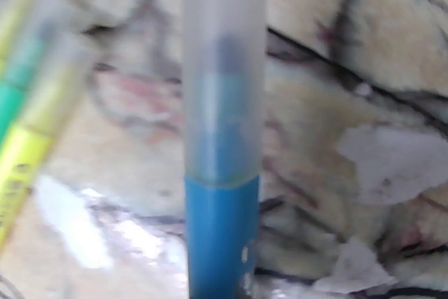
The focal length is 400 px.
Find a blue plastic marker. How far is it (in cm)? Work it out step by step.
Pixel: (224, 25)
Endpoints: (185, 188), (258, 189)
Size in pixels = √((258 − 185)² + (189 − 188)²) = 73 px
Actual size ≈ 1.3 cm
Depth = focal length × actual size ÷ size in pixels = 400 × 1.3 ÷ 73 = 7.1 cm
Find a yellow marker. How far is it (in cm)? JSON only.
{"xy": [31, 135], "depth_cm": 12.2}
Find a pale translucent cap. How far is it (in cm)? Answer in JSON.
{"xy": [50, 105], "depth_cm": 12.1}
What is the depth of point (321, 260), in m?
0.11
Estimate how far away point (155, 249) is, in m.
0.12
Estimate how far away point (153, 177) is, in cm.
12.5
